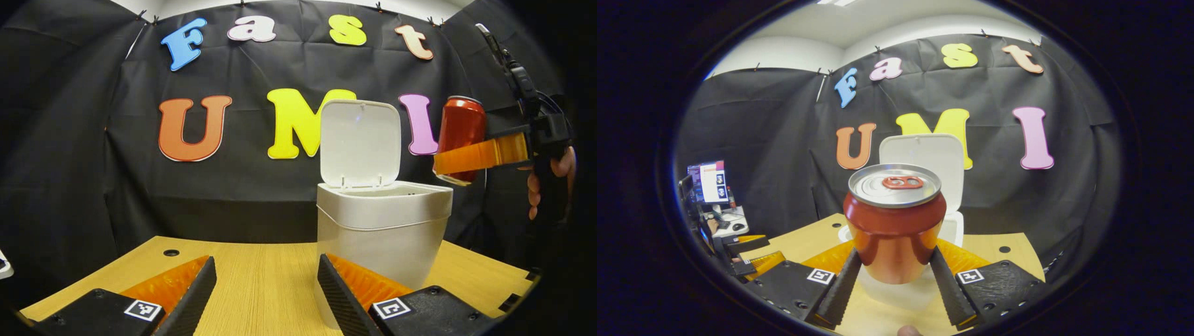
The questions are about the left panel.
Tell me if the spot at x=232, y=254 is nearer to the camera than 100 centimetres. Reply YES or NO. YES
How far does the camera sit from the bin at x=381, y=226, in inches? Roughly 9.0 inches.
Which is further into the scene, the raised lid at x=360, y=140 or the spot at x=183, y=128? The more distant is the spot at x=183, y=128.
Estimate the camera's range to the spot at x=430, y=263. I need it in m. The camera is 0.257 metres from the spot at x=430, y=263.
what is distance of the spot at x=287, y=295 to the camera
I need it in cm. 37.5 centimetres.
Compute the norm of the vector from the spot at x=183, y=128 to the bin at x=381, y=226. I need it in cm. About 72.3 centimetres.
